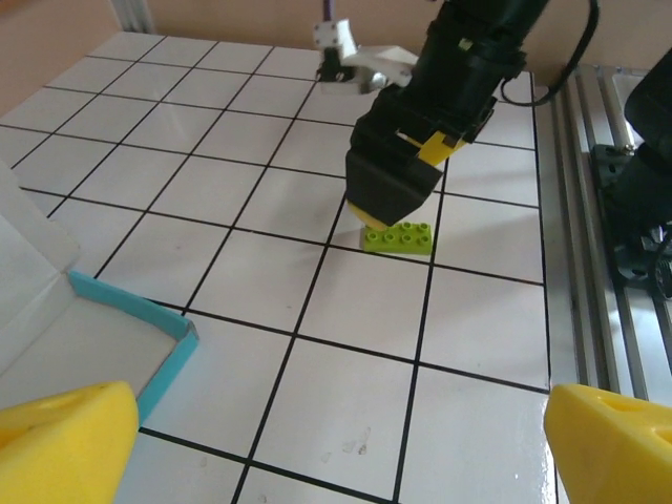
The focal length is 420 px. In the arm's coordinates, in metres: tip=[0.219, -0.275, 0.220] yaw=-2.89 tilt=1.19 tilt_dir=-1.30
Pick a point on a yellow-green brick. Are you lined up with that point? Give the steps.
Yellow-green brick: at (397, 238)
Spot straight below the gripper: below the picture
Gap right in the picture: about 0.049 m
Gap up in the picture: about 0.235 m
Picture right, in the arm's axes = (cos(yaw), sin(yaw)) = (cos(-2.89), sin(-2.89)) = (-0.969, -0.249)
Picture up, in the arm's axes = (-sin(yaw), cos(yaw)) = (0.249, -0.969)
Move = gap right * picture right + gap up * picture up = 0.049 * (-0.969, -0.249) + 0.235 * (0.249, -0.969) = (0.011, -0.240) m
Target = tip + move = (0.219, -0.275) + (0.011, -0.240) = (0.230, -0.515) m
Length of the move = sqrt(0.011^2 + (-0.240)^2) = 0.240 m
Lined up (within 0.02 m)? 0.240 >= 0.02, so no
